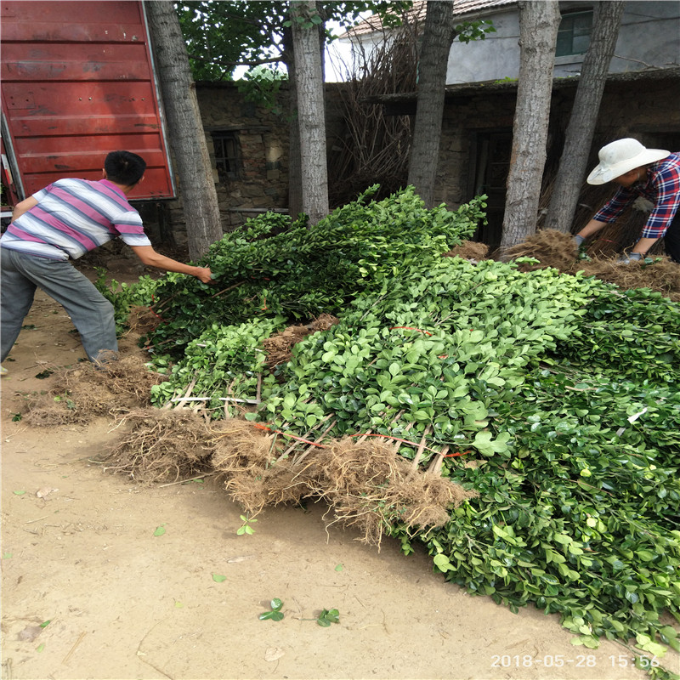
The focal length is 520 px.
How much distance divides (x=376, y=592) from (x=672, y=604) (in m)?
1.18

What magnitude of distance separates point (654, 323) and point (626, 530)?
59.0 inches

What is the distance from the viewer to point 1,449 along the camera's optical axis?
3.11 metres

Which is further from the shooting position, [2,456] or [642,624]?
[2,456]

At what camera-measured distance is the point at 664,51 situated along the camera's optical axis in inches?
380

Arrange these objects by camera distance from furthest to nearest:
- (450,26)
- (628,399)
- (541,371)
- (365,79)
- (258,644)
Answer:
(365,79), (450,26), (541,371), (628,399), (258,644)

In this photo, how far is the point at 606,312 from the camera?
10.9 feet

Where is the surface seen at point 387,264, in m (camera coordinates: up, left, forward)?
(0.55, -0.35, 3.84)

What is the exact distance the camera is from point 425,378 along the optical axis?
254 centimetres

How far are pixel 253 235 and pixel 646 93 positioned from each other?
560 centimetres

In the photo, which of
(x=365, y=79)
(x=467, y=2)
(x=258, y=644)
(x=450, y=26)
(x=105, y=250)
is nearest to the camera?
(x=258, y=644)

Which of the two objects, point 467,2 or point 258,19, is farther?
point 467,2

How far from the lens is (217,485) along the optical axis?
112 inches

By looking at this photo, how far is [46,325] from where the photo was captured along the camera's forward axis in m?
5.28

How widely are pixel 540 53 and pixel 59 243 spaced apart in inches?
169

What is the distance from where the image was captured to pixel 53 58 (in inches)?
271

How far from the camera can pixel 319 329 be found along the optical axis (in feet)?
11.1

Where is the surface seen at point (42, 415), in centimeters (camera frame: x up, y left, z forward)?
(-49, 195, 341)

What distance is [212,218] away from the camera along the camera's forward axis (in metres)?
6.12

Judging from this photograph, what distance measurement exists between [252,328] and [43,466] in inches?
59.0

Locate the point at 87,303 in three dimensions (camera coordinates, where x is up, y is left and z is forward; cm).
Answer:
(27, 186, 384)

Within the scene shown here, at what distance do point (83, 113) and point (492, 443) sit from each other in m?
7.34

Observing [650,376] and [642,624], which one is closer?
[642,624]
